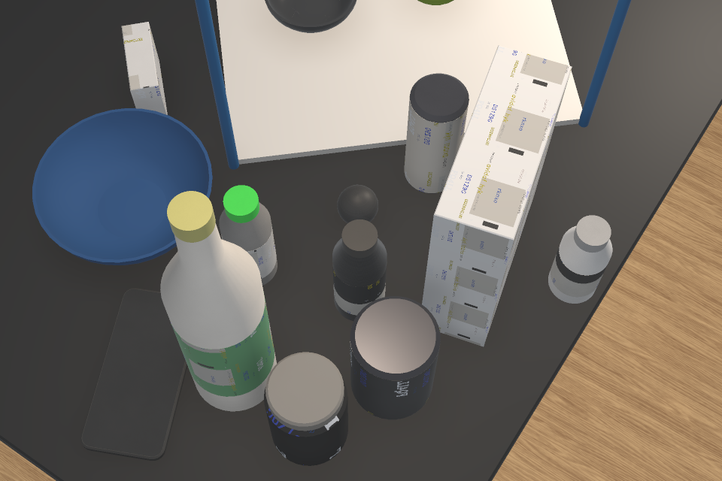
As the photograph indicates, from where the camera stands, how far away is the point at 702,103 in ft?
3.64

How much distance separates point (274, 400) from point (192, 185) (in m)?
0.28

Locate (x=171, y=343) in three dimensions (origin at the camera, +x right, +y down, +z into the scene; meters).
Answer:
(-0.172, 0.094, 0.975)

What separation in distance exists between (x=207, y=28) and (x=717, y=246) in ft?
4.58

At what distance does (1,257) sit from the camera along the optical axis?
3.361ft

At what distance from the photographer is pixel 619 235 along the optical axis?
1038mm

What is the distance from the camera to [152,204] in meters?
1.05

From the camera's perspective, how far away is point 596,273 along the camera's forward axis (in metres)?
0.95

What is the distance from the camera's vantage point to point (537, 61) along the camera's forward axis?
34.20 inches

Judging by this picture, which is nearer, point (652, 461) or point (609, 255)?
point (609, 255)

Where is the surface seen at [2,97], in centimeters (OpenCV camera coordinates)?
(-37.2, -14.9, 111.0)

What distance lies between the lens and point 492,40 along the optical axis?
113.5cm

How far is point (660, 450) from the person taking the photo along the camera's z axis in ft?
5.99

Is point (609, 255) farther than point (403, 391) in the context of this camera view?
Yes

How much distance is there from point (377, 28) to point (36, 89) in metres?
0.36

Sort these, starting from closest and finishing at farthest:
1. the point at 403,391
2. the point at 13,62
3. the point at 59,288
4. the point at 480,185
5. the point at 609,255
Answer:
the point at 480,185, the point at 403,391, the point at 609,255, the point at 59,288, the point at 13,62

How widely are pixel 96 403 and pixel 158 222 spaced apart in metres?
0.19
